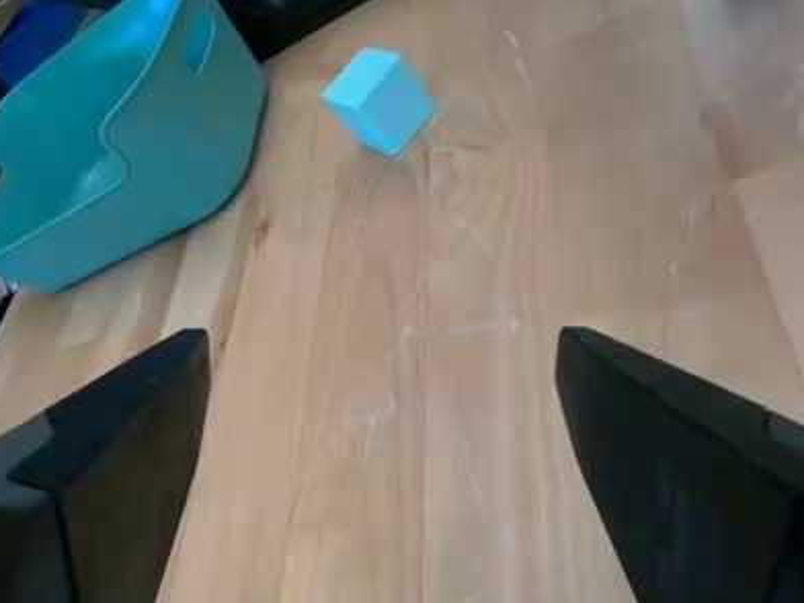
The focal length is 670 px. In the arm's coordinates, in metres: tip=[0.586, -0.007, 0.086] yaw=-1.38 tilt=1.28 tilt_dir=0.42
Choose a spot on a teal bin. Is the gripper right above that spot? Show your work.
Teal bin: pixel (105, 134)
Spot straight below the gripper: (581, 530)
Error right in the picture ≈ -0.127 m
Error up in the picture ≈ 0.176 m
Picture right, in the arm's axes = (cos(yaw), sin(yaw)) = (cos(-1.38), sin(-1.38)) = (0.190, -0.982)
Picture up, in the arm's axes = (-sin(yaw), cos(yaw)) = (0.982, 0.190)
Move = error right × picture right + error up × picture up = -0.127 × (0.190, -0.982) + 0.176 × (0.982, 0.190) = (0.149, 0.158) m
Goal = tip + move = (0.586, -0.007) + (0.149, 0.158) = (0.735, 0.151) m
Distance to move = √(0.149² + 0.158²) = 0.217 m
Lined up (within 0.02 m)? 0.217 ≥ 0.02, so no
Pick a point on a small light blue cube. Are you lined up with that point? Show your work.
Small light blue cube: pixel (378, 95)
Spot straight below the gripper: (581, 530)
Error right in the picture ≈ -0.020 m
Error up in the picture ≈ 0.165 m
Picture right, in the arm's axes = (cos(yaw), sin(yaw)) = (cos(-1.38), sin(-1.38)) = (0.190, -0.982)
Picture up, in the arm's axes = (-sin(yaw), cos(yaw)) = (0.982, 0.190)
Move = error right × picture right + error up × picture up = -0.020 × (0.190, -0.982) + 0.165 × (0.982, 0.190) = (0.158, 0.051) m
Goal = tip + move = (0.586, -0.007) + (0.158, 0.051) = (0.744, 0.044) m
Distance to move = √(0.158² + 0.051²) = 0.166 m
Lined up (within 0.02 m)? 0.166 ≥ 0.02, so no
